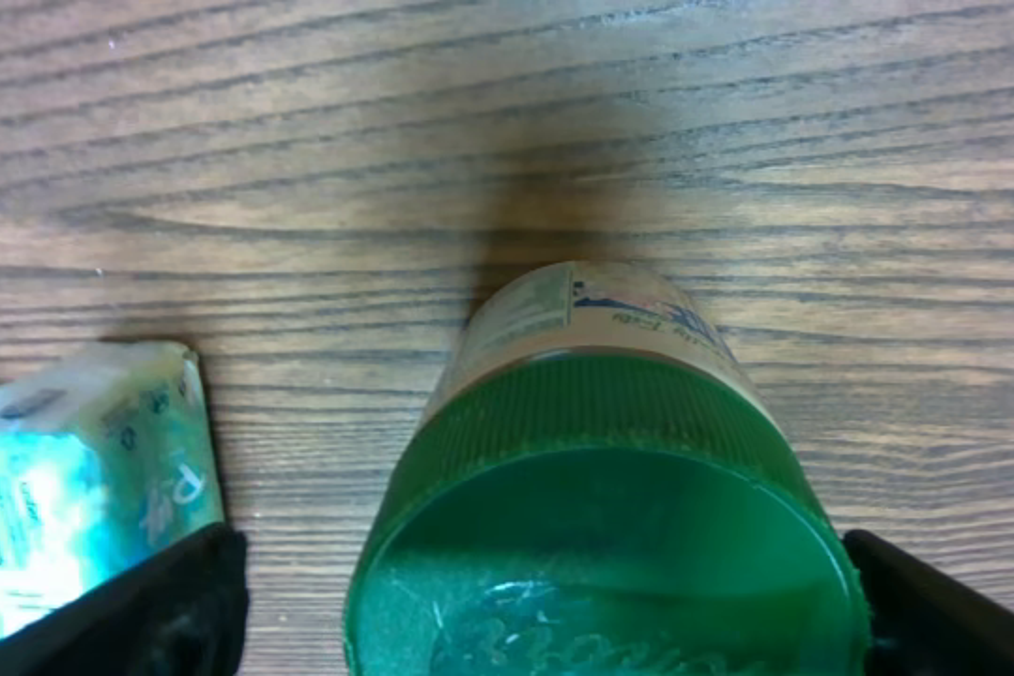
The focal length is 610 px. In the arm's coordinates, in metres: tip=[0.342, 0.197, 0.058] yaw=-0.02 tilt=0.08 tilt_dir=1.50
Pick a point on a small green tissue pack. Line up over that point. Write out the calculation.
Small green tissue pack: at (91, 489)
Spot straight below the gripper: (554, 386)
Offset right in the picture ≈ -0.089 m
Offset up in the picture ≈ -0.002 m
Picture right, in the arm's axes = (cos(yaw), sin(yaw)) = (cos(-0.02), sin(-0.02)) = (1.000, -0.020)
Picture up, in the arm's axes = (-sin(yaw), cos(yaw)) = (0.020, 1.000)
Move = offset right × picture right + offset up × picture up = -0.089 × (1.000, -0.020) + (-0.002) × (0.020, 1.000) = (-0.089, 0.000) m
Goal = tip + move = (0.342, 0.197) + (-0.089, 0.000) = (0.253, 0.197) m
Distance to move = √((-0.089)² + 0.000²) = 0.089 m
Lined up before moving (within 0.02 m)? 0.089 ≥ 0.02, so no
